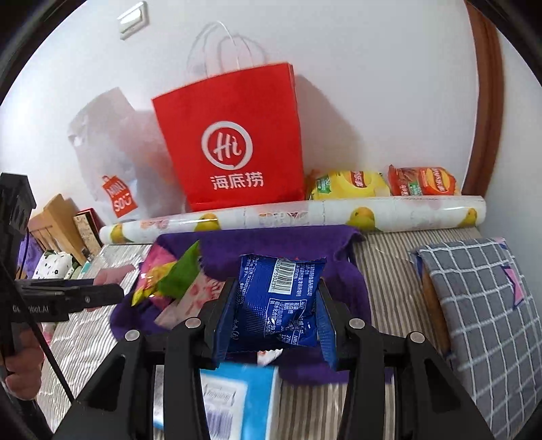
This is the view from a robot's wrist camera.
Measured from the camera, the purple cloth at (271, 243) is 32.5 cm away.
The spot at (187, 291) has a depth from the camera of 20.4 cm.
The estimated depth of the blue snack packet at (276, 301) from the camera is 10.5 cm.
